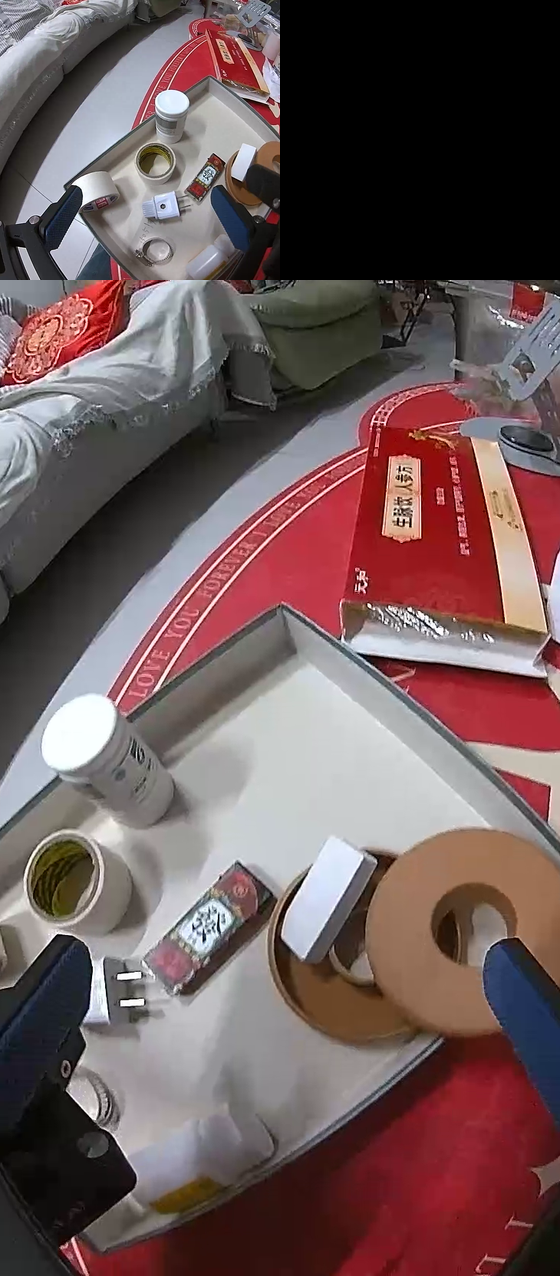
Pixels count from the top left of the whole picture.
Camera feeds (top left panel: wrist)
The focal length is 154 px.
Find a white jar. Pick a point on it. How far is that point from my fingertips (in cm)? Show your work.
Where the fingertips would meet: pixel (146, 183), depth ≈ 13.1 cm
White jar: pixel (171, 120), depth ≈ 16.4 cm
Forward = object depth - fingertip depth = 16.4 - 13.1 = 3.3 cm
Right of the fingertips ≈ 2.8 cm
Down from the fingertips ≈ -6.0 cm
Distance = √(forward² + right² + down²) = √(3.3² + 2.8² + (-6.0)²) = 7.4 cm
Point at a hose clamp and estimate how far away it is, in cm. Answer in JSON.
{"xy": [155, 250], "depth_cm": 15.3}
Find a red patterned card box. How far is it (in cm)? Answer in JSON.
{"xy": [205, 178], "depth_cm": 17.9}
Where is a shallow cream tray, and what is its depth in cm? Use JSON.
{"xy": [217, 124], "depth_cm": 22.6}
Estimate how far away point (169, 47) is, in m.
1.059
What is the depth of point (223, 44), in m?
0.314
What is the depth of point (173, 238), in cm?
15.9
